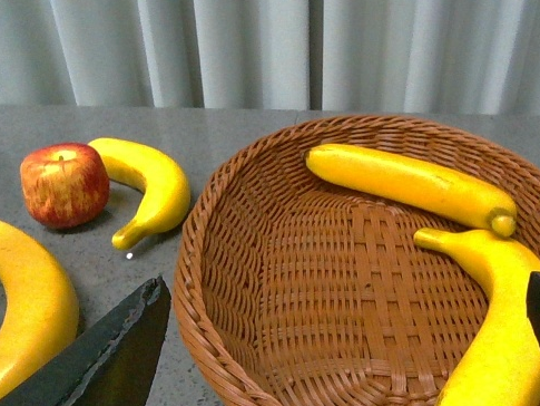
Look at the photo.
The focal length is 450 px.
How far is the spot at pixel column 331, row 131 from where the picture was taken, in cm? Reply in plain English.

The distance between the lens and the spot at pixel column 331, row 131 is 40.1 cm.

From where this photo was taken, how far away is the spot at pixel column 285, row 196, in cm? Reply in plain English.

The spot at pixel column 285, row 196 sits 38.7 cm from the camera.

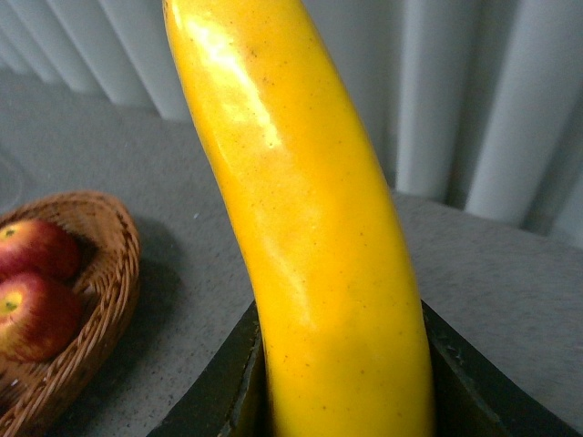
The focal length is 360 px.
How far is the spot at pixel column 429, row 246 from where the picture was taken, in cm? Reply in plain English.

The distance between the lens and the spot at pixel column 429, row 246 is 31.4 cm.

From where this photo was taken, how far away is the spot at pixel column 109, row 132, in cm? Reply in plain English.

The spot at pixel column 109, row 132 sits 53.6 cm from the camera.

